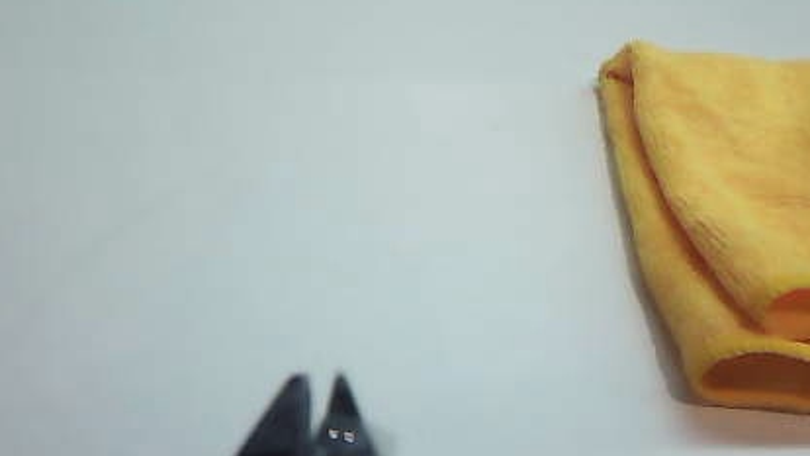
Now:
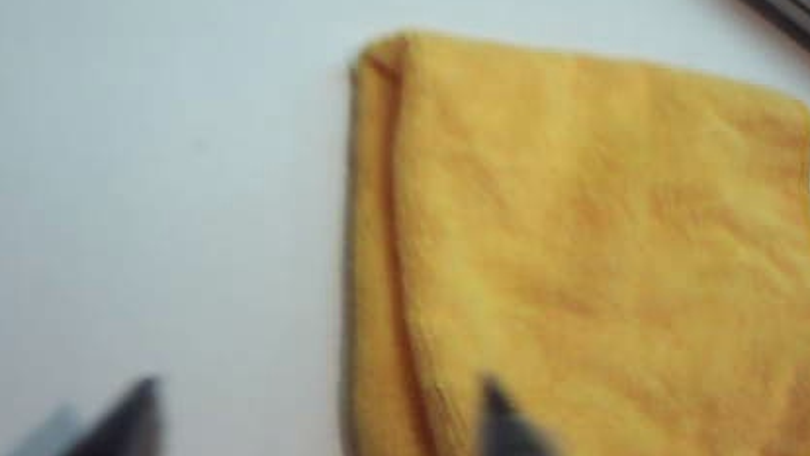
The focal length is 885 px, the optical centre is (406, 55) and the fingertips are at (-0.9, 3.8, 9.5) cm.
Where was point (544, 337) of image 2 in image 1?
[796, 227]
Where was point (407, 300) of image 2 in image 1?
[664, 185]
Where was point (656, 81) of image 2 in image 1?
out of view
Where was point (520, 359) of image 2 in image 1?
[776, 238]
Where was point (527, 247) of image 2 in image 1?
[763, 169]
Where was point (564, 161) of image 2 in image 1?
[784, 120]
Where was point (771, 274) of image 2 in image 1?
out of view
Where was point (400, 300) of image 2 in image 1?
[659, 189]
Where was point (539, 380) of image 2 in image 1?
[797, 251]
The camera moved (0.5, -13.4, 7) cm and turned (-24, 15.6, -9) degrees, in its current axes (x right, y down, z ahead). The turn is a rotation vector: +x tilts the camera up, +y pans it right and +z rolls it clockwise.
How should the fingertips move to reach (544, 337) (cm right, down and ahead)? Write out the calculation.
Match in image 1: (796, 227)
Lens distortion: small
Without the rotation = (796, 227) rotated by (24, -15.6, 9) degrees = (530, -112)
Parallax in y = -112 − 337 = -449 px
Pixels from centre = -112 − 55 = -167 px
Depth = (focal length × move down − pixels from centre × move ahead) ÷ parallax = (885 × (-13.4) − (-167) × 7) ÷ (-449) = (-11859 − (-1169)) ÷ (-449) = -10690 ÷ (-449) = 23.8 cm
Right of the camera = (x − centre x) × depth ÷ focal length = (544 − 406) × 23.8 ÷ 885 = 3.7 cm
Down from the camera = (y − centre y) × depth ÷ focal length = (337 − 55) × 23.8 ÷ 885 = 7.6 cm
Offset = (right, down, depth) − fingertips = (3.7, 7.6, 23.8) − (-0.9, 3.8, 9.5) = (4.6, 3.8, 14.3) cm
Is that point where the fingertips would close? no
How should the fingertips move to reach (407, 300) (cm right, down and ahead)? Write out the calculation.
Match in image 1: (664, 185)
Lens distortion: small
Without the rotation = (664, 185) rotated by (24, -15.6, 9) degrees = (423, -172)
Parallax in y = -172 − 300 = -472 px
Pixels from centre = -172 − 55 = -227 px
Depth = (focal length × move down − pixels from centre × move ahead) ÷ parallax = (885 × (-13.4) − (-227) × 7) ÷ (-472) = (-11859 − (-1589)) ÷ (-472) = -10270 ÷ (-472) = 21.8 cm
Right of the camera = (x − centre x) × depth ÷ focal length = (407 − 406) × 21.8 ÷ 885 = 0.0 cm
Down from the camera = (y − centre y) × depth ÷ focal length = (300 − 55) × 21.8 ÷ 885 = 6.0 cm
Offset = (right, down, depth) − fingertips = (0.0, 6.0, 21.8) − (-0.9, 3.8, 9.5) = (0.9, 2.2, 12.3) cm
Is that point where the fingertips would close? no
